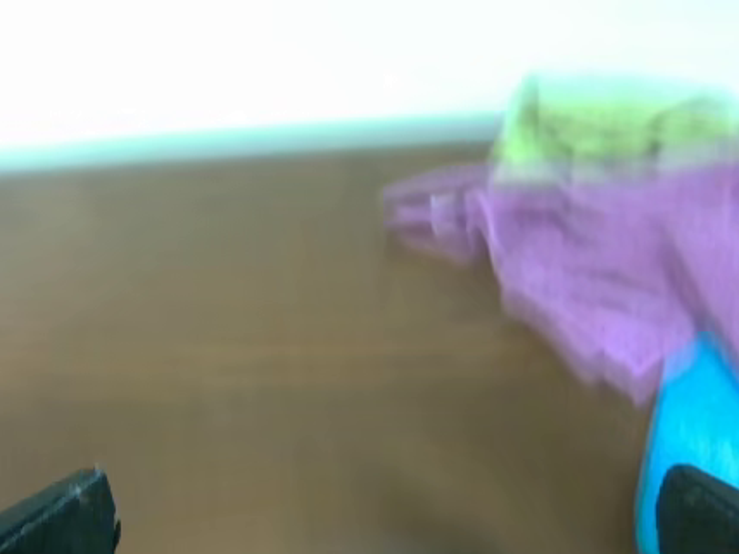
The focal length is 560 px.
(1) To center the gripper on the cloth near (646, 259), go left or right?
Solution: right
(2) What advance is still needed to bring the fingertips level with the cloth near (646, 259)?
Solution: around 29.8 centimetres
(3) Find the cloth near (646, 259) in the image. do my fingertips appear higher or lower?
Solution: lower
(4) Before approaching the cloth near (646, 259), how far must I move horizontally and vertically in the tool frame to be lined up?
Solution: 18.5 centimetres right, then 6.0 centimetres down
